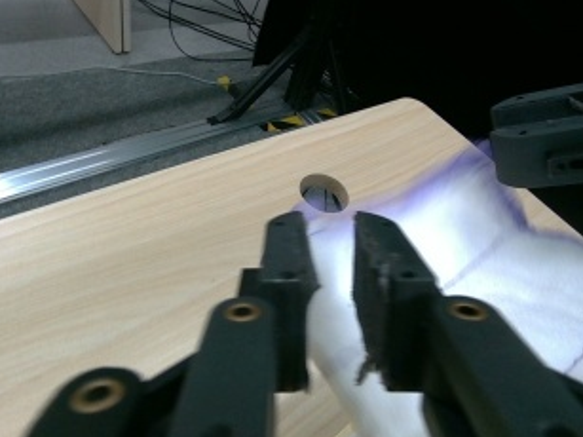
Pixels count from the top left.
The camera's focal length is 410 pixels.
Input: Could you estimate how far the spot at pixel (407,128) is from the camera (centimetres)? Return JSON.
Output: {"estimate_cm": 50.3}
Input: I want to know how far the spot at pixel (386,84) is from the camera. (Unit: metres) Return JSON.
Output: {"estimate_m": 1.243}
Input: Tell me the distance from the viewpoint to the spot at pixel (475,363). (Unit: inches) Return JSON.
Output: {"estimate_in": 2.2}
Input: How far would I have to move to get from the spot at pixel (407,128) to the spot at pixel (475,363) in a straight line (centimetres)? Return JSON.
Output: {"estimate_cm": 48.1}
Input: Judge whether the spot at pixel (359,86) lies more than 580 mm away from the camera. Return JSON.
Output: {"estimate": true}
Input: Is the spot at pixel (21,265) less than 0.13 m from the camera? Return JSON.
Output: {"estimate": false}
